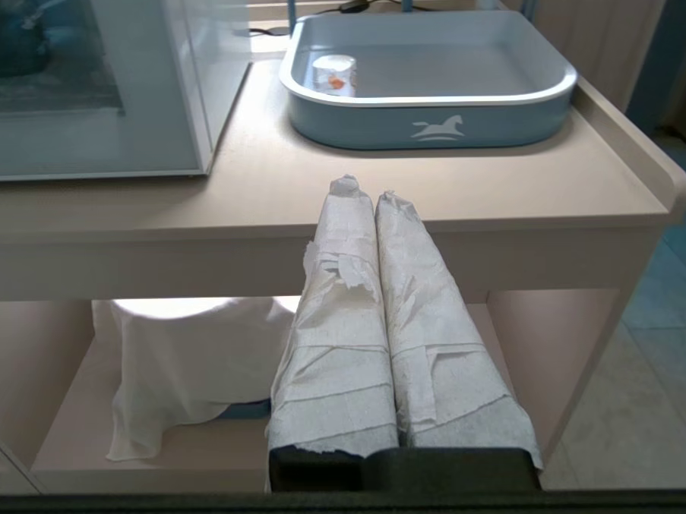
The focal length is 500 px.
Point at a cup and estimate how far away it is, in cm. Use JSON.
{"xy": [335, 74], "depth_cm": 57.5}
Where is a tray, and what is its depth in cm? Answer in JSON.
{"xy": [434, 124], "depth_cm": 53.4}
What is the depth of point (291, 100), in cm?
57.9
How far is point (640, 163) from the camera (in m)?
0.489
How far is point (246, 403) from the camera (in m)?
0.813
